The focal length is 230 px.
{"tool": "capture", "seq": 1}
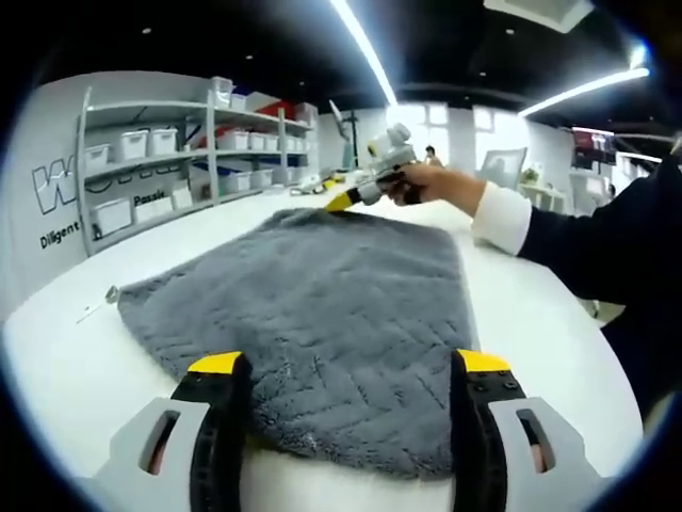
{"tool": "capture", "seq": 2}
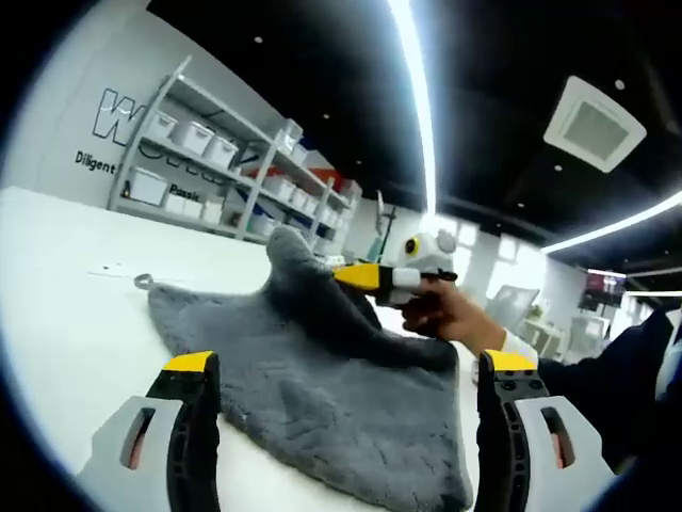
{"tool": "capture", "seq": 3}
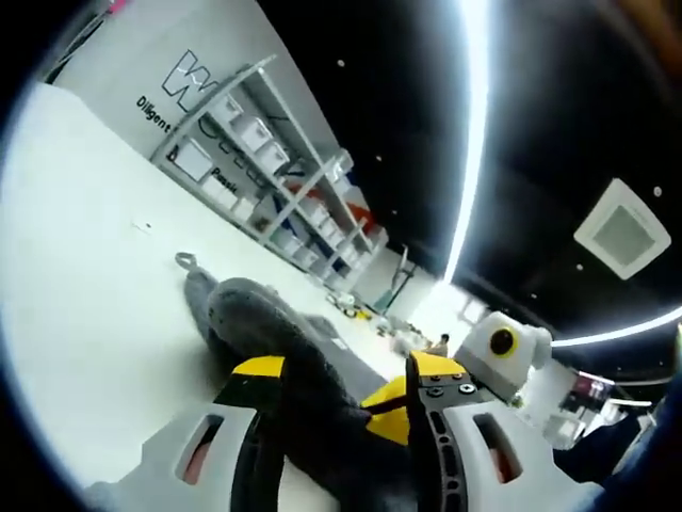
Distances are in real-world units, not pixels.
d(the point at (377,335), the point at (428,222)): 356.8 centimetres
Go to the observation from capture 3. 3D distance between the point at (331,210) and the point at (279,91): 229.7 centimetres
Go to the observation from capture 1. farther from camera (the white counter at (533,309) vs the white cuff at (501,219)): the white cuff
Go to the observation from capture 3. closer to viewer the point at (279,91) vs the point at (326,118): the point at (279,91)
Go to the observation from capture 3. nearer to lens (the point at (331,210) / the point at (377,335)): the point at (377,335)
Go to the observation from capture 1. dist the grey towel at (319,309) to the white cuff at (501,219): 29.5 centimetres
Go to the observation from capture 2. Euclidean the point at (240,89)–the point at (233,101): 21.2 centimetres
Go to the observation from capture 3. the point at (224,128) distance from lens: 153.1 centimetres
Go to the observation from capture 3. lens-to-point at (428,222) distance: 426.3 centimetres
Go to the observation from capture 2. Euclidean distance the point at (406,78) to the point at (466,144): 142.4 centimetres
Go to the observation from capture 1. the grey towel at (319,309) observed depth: 15.7 centimetres
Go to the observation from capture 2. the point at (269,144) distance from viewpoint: 236.5 centimetres
